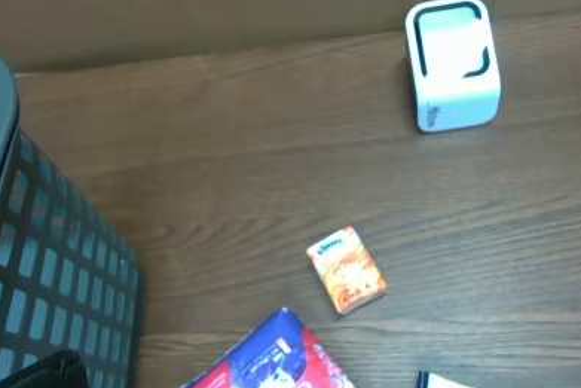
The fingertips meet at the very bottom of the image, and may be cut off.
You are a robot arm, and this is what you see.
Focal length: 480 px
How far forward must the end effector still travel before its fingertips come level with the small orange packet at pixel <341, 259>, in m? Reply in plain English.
Measured along the approach axis, the fingertips are short of the small orange packet at pixel <341, 259> by 0.337 metres.
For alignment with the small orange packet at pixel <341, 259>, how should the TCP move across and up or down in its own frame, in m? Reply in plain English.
The in-plane displacement from the gripper axis to the small orange packet at pixel <341, 259> amounts to 0.009 metres to the right and 0.184 metres down.
